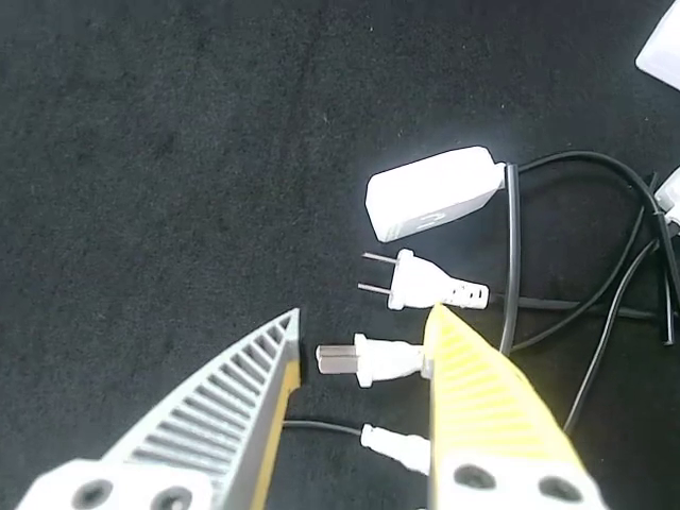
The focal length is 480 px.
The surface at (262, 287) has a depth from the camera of 8.0in.
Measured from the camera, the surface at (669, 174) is 8.3in away.
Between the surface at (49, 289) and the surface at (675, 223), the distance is 10.4in.
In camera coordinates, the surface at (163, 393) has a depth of 7.6in.
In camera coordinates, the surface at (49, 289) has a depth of 8.0in.
